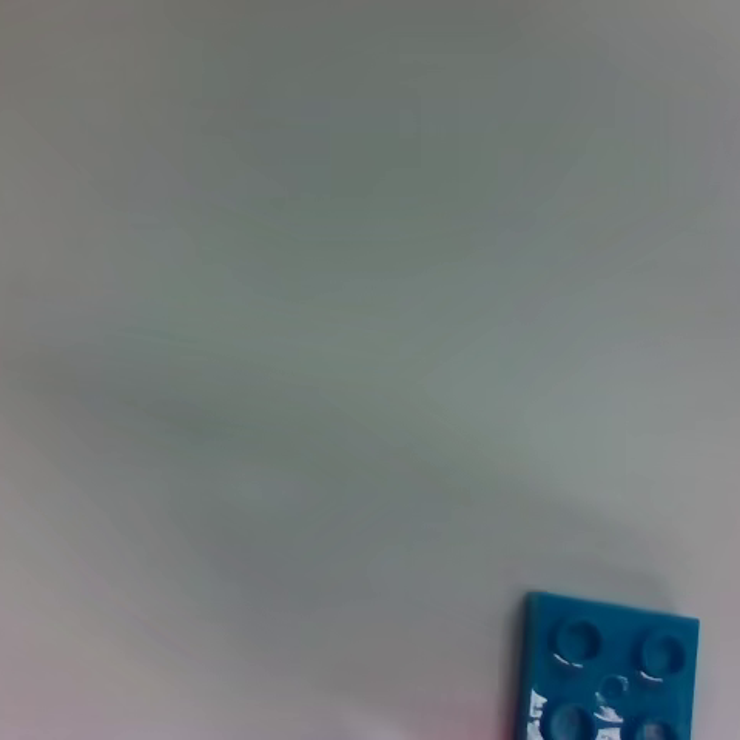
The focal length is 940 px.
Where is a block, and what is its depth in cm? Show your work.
Pixel: (609, 671)
Edges: (519, 665), (694, 677)
Apparent size = sqrt((694 - 519)**2 + (677 - 665)**2) = 175 px
True size ~ 3.3 cm
Distance from the camera = focal length * true size / apparent size = 940 * 3.3 / 175 = 17.7 cm
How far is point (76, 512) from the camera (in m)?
0.195
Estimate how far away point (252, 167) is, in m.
0.212
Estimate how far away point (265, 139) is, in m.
0.214
